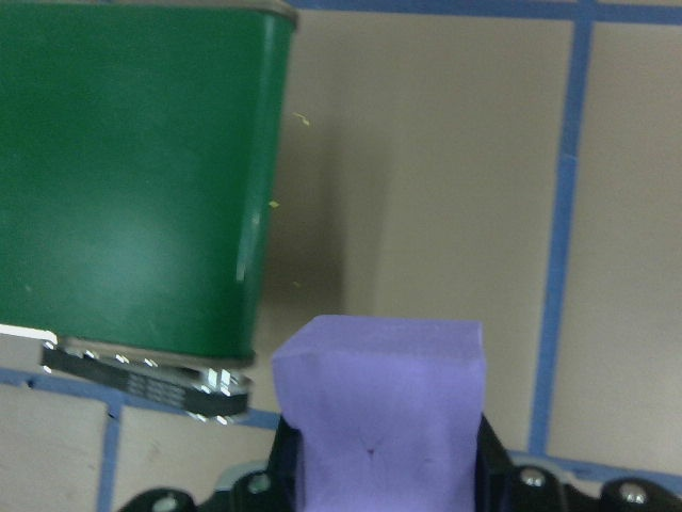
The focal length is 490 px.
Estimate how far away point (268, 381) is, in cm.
27.8
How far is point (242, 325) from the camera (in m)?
0.201
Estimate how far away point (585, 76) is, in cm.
25.4
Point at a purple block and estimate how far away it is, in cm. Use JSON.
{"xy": [382, 394], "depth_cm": 13.3}
